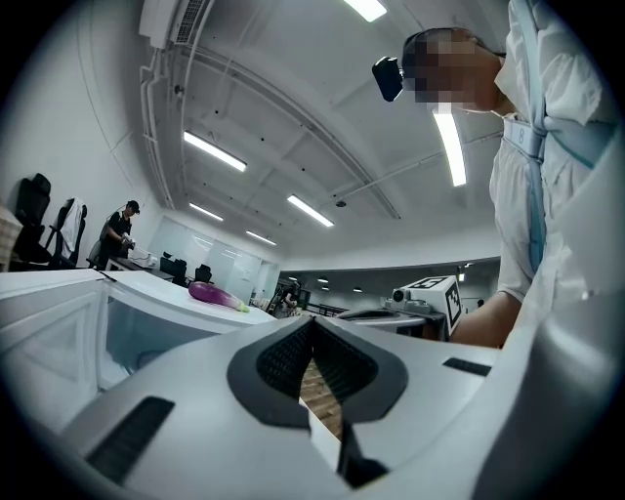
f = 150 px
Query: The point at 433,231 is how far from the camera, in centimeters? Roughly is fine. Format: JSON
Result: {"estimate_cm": 268}
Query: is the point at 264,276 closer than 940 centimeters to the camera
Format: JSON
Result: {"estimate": true}
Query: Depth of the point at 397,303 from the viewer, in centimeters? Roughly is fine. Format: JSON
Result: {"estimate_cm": 20}
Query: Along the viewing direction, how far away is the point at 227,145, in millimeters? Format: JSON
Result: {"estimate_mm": 2601}
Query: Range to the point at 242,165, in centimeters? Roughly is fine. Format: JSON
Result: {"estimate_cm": 212}
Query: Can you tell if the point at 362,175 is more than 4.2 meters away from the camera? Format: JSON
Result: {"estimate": false}
